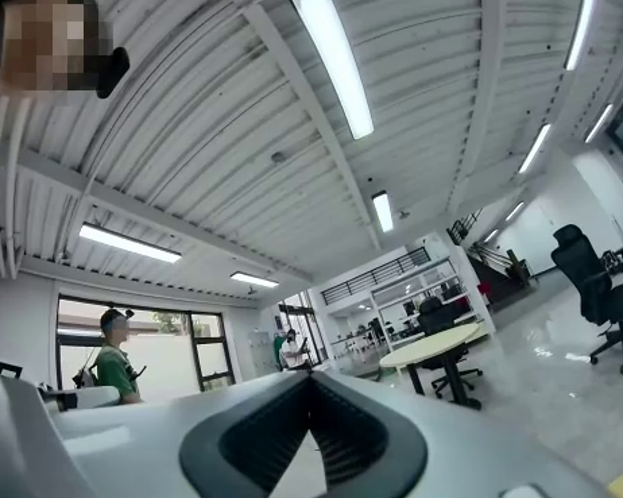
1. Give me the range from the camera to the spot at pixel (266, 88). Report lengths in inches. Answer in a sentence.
Along the camera's viewing axis, the spot at pixel (266, 88) is 54.8in out.
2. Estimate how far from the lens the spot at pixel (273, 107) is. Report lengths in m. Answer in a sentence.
From the lens, the spot at pixel (273, 107) is about 1.548m away.
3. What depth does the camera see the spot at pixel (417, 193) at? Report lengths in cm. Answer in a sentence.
The distance from the camera to the spot at pixel (417, 193) is 340.4cm.
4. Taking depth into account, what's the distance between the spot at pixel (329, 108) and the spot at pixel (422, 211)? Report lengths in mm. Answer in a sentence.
In the real scene, the spot at pixel (329, 108) and the spot at pixel (422, 211) are separated by 3295mm, point to point.
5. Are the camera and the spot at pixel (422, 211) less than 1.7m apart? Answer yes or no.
no
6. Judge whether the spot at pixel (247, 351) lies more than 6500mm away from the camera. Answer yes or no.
no
